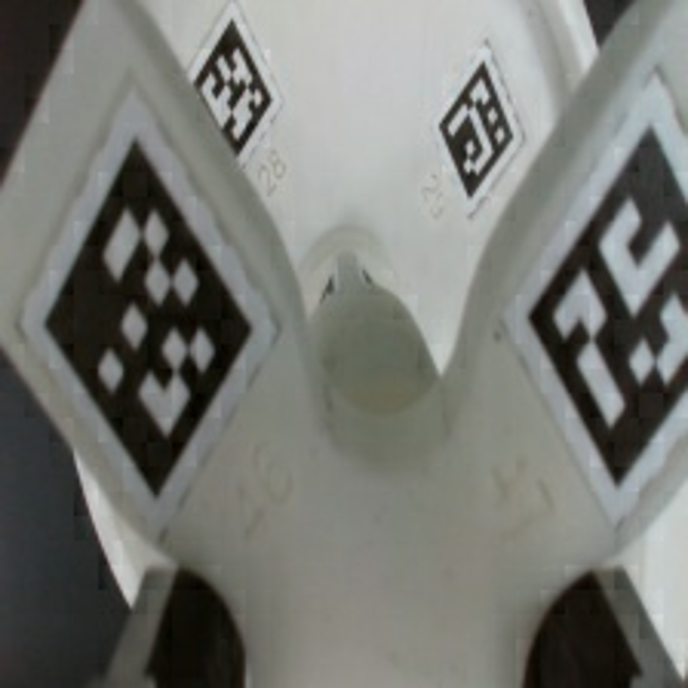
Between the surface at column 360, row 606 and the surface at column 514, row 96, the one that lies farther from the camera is the surface at column 514, row 96.
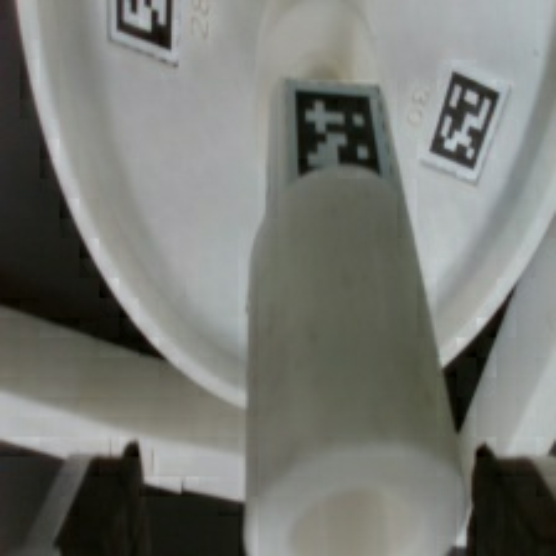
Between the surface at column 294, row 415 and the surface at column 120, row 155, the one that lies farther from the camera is the surface at column 120, row 155.
